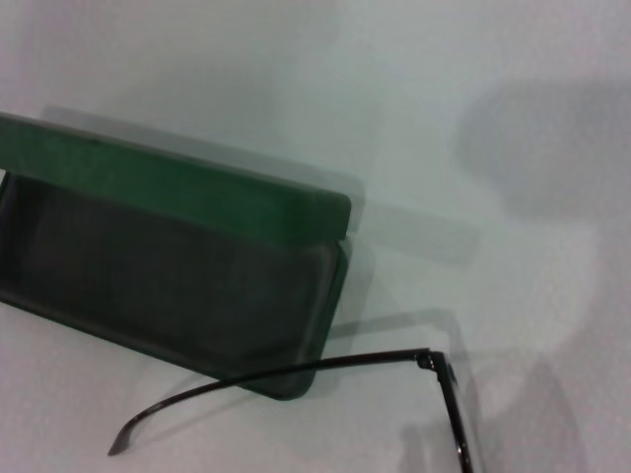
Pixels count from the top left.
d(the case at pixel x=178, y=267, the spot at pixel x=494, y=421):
14.2 cm
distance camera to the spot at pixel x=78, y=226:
27.5 cm
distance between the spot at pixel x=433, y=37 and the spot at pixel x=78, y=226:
17.9 cm
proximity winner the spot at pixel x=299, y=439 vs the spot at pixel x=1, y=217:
the spot at pixel x=299, y=439
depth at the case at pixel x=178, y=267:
25.9 cm
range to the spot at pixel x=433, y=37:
25.6 cm
